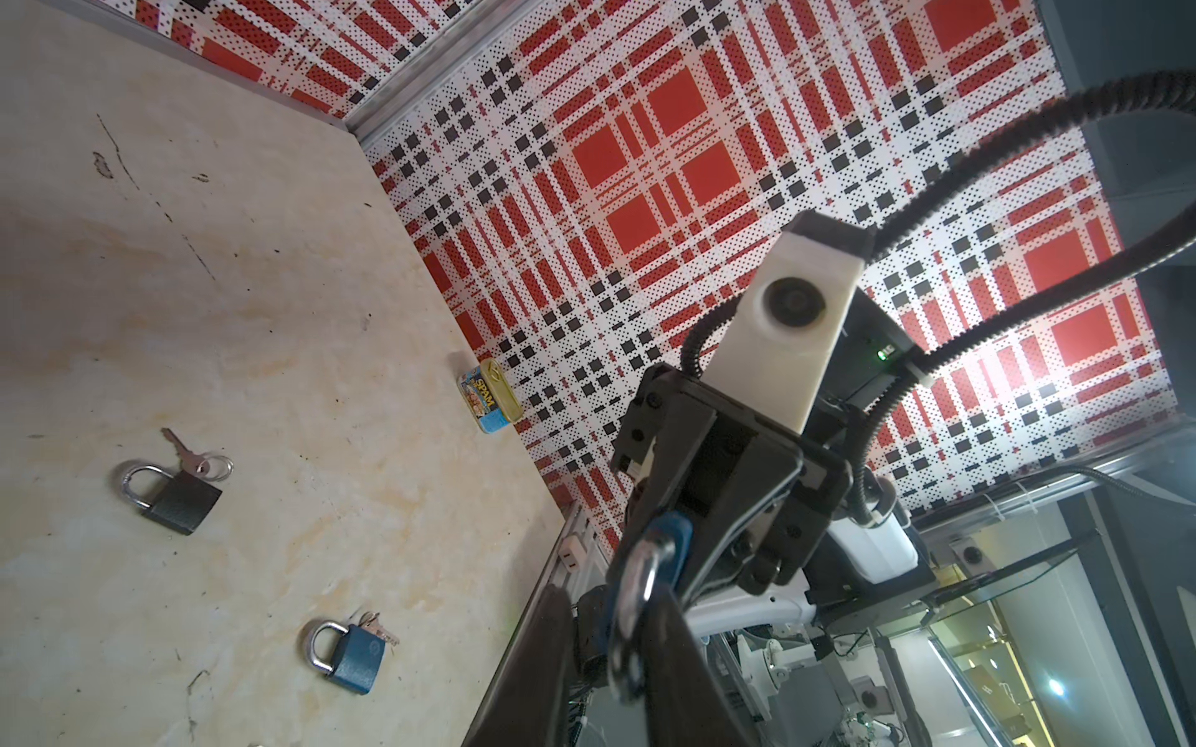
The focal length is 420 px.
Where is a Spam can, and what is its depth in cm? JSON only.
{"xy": [489, 394], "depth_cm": 63.1}
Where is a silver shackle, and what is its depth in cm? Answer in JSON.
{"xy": [637, 582], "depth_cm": 8.6}
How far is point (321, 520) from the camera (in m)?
0.368
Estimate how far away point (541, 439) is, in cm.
81.0
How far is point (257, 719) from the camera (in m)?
0.275
